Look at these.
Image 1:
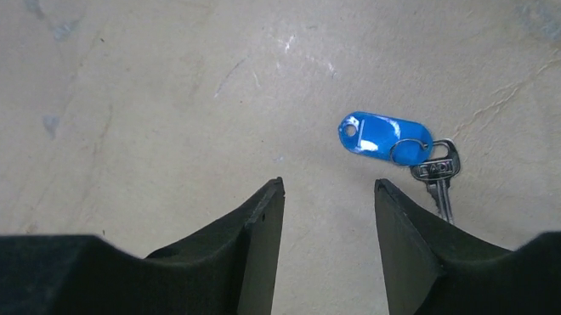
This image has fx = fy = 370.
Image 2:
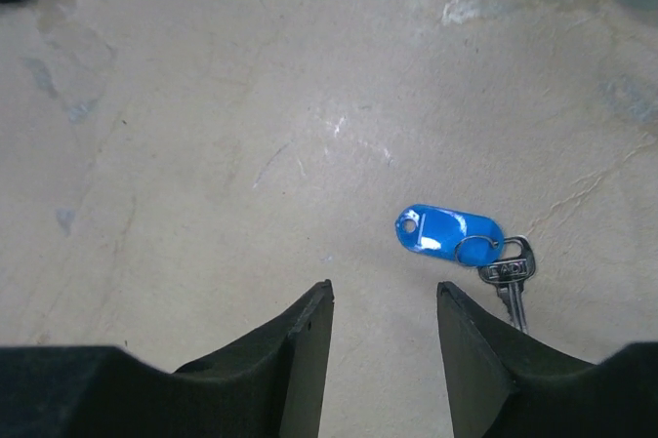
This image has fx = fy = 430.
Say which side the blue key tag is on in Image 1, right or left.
right

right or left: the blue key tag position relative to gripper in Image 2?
right

